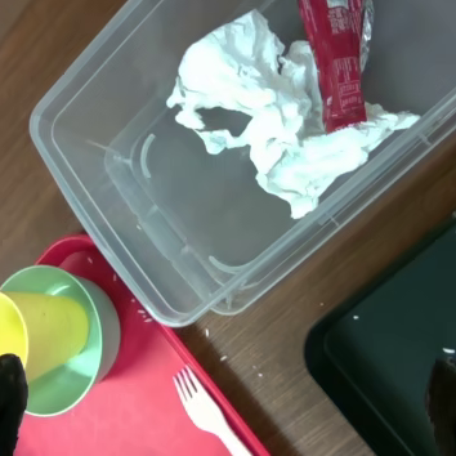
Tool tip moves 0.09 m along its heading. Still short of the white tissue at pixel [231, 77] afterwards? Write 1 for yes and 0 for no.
1
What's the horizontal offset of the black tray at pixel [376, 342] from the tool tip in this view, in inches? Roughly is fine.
Centering the tool tip on the black tray at pixel [376, 342] calls for a sideways translation of 4 in to the right.
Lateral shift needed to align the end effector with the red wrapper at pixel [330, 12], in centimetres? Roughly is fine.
The lateral shift required before the jaws line up with the red wrapper at pixel [330, 12] is 7 cm to the right.
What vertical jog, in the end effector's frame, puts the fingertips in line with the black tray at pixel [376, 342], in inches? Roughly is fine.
For the arm to point straight at the black tray at pixel [376, 342], its up/down shift in the gripper's own frame is 5 in down.
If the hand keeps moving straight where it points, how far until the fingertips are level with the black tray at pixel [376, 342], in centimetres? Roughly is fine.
The approach depth from the fingertips to the black tray at pixel [376, 342] is about 16 cm.
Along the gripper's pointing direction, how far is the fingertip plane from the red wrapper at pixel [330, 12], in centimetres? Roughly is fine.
The forward distance from the fingertips along the gripper's axis to the red wrapper at pixel [330, 12] is 26 cm.
